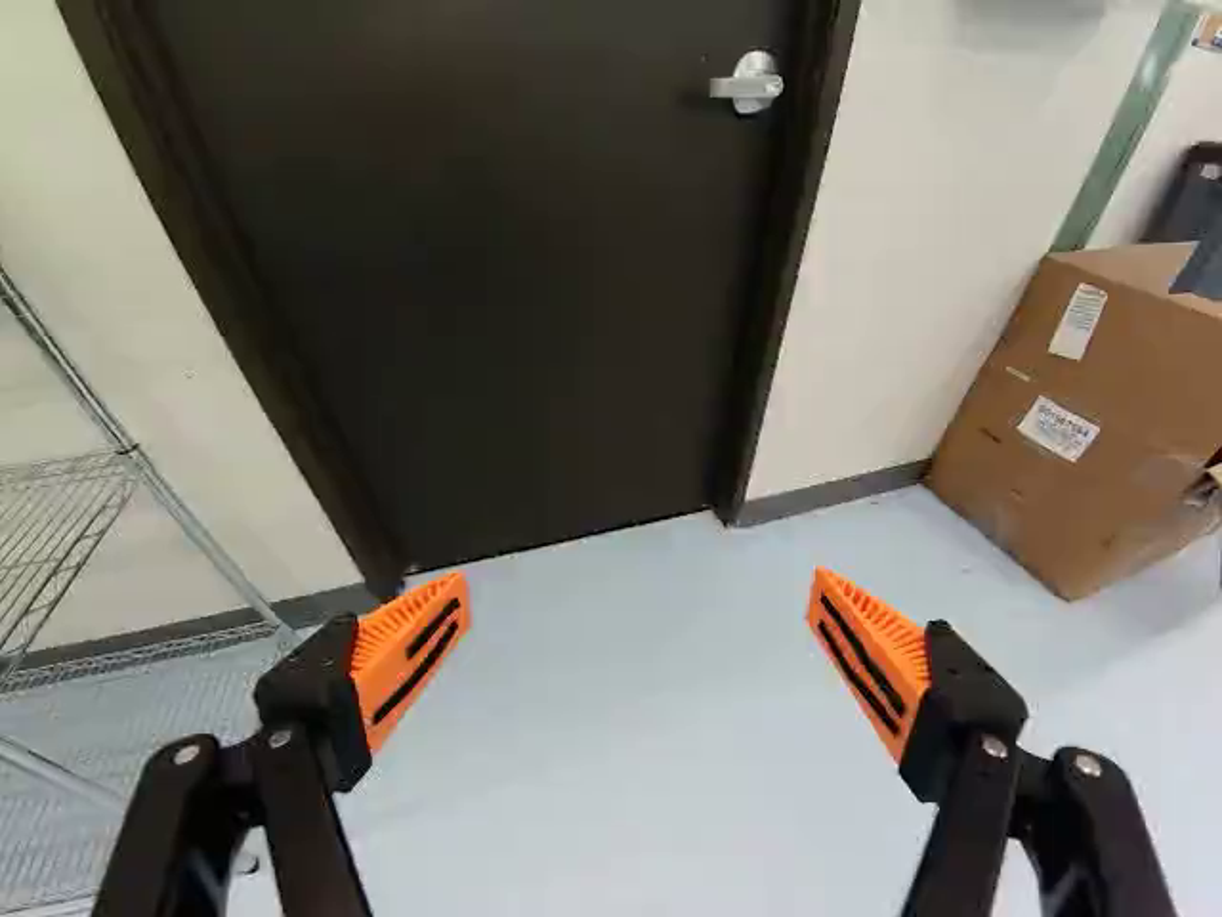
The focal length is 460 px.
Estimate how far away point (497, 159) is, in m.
0.71
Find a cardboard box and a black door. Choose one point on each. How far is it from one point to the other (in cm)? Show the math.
Cardboard box: pixel (1005, 392), depth ≈ 120.3 cm
Black door: pixel (478, 287), depth ≈ 82.6 cm
Offset in the image plane ≈ 128.2 cm
Depth offset = 120.3 − 82.6 = 37.7 cm
Distance = √(offset in the image plane² + depth offset²) = √(128.2² + 37.7²) = 133.6 cm
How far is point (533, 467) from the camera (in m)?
1.13
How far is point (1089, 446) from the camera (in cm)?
103.9
